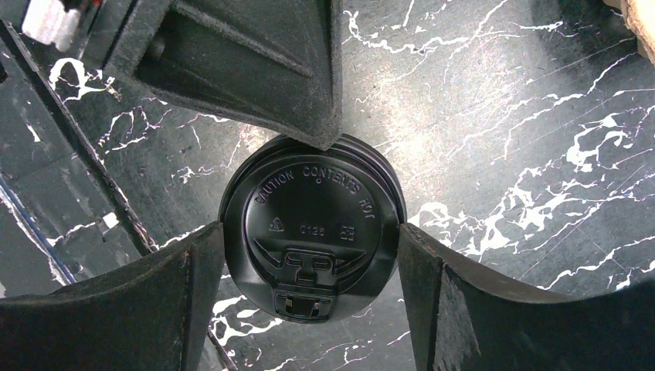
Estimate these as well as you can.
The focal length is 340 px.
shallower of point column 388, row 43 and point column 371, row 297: point column 371, row 297
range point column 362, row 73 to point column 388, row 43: 2.5 cm
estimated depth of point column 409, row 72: 22.5 cm
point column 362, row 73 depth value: 22.5 cm
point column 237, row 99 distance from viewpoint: 10.0 cm
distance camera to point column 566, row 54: 22.1 cm
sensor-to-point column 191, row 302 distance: 10.7 cm
